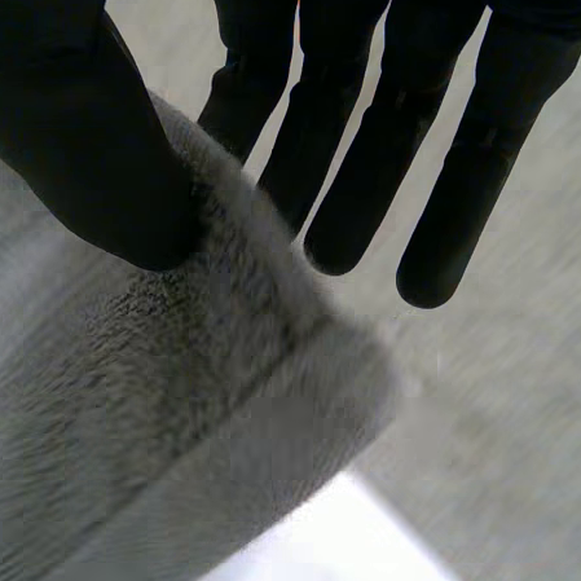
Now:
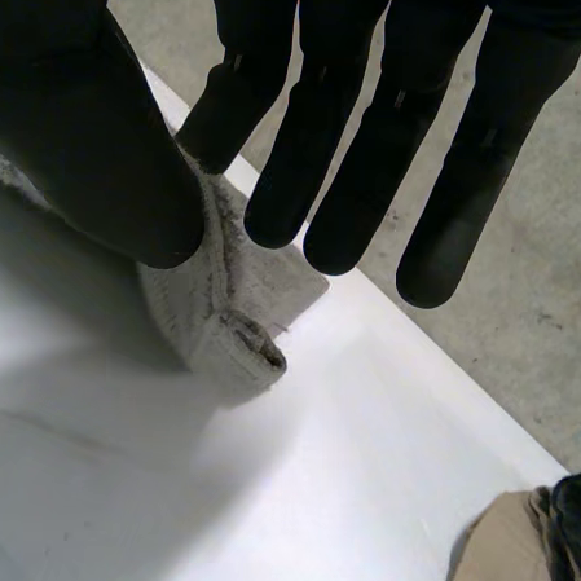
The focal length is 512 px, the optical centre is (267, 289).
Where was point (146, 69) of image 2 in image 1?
hidden
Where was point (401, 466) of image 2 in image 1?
out of view
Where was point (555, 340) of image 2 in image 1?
[464, 483]
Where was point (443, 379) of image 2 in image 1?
[351, 526]
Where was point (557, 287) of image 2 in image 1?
[462, 435]
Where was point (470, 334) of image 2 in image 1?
[391, 472]
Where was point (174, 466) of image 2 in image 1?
out of view
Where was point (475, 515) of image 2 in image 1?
out of view
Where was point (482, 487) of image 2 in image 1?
out of view
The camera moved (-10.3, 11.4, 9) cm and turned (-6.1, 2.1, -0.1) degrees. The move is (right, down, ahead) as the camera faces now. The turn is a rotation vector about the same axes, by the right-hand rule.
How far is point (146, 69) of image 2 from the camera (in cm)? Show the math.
Same point in image 1: hidden, so can't triangulate
Estimated depth ≈ 69.7 cm
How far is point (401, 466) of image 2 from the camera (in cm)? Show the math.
Same point in image 1: out of view, so can't triangulate
Estimated depth ≈ 30.1 cm
